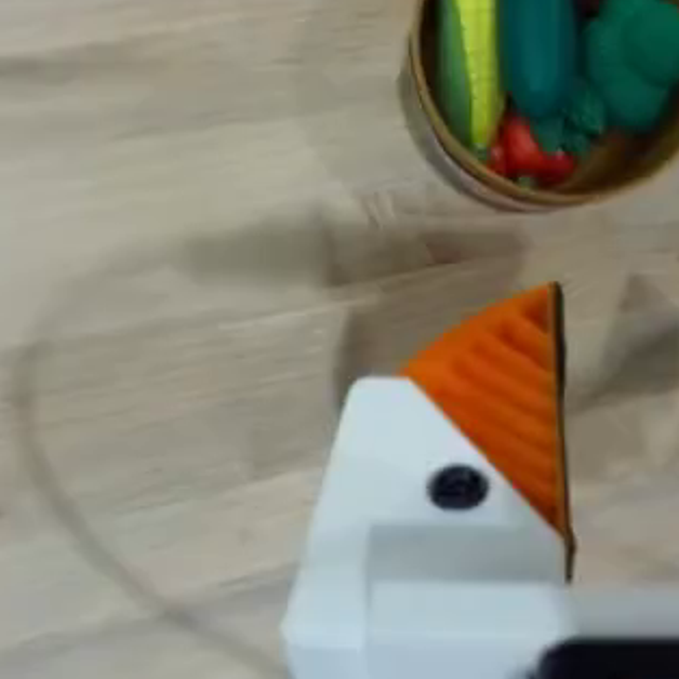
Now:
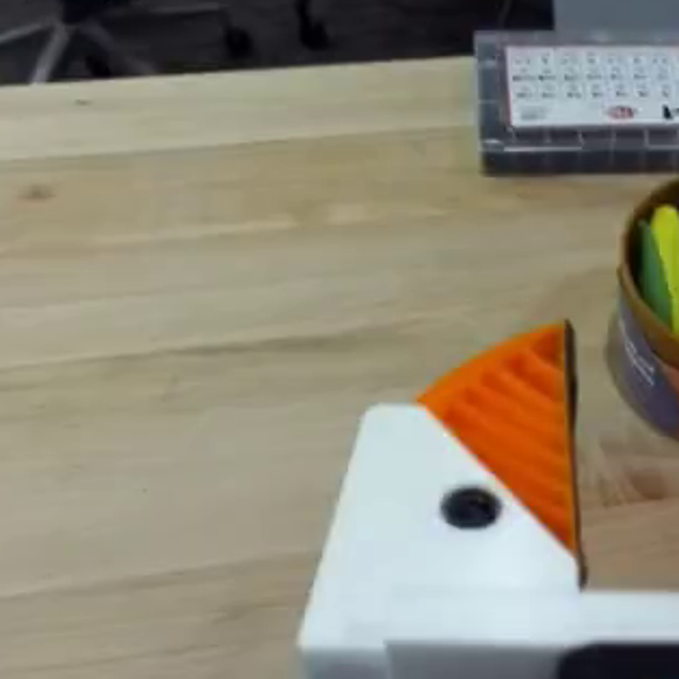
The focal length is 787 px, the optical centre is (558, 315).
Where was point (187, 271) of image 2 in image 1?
[17, 157]
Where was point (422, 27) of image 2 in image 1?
out of view
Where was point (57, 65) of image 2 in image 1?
out of view
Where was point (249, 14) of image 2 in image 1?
out of view
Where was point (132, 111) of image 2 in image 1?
out of view
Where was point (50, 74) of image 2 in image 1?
out of view
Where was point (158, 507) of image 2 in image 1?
out of view
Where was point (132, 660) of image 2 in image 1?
out of view
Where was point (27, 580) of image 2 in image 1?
out of view
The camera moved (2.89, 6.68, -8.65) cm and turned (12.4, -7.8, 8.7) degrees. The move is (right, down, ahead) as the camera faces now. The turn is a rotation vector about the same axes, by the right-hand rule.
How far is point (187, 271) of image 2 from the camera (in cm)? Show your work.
Same point in image 1: (17, 157)
Lens distortion: small
Without the rotation = (17, 157) rotated by (-12.4, 7.8, -8.7) degrees = (162, 403)
Shift in y = 403 - 271 = 132 px
Pixels from centre = 403 - 315 = 88 px
Depth = (focal length * move down - pixels from centre * move ahead) / shift = (787 * 6.68 - 88 * (-8.65)) / 132 = (5257.16 - (-761.2)) / 132 = 6018.36 / 132 = 45.6 cm
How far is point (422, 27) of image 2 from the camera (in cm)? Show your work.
Same point in image 1: out of view, so can't triangulate
Depth by eye ≈ 206.4 cm
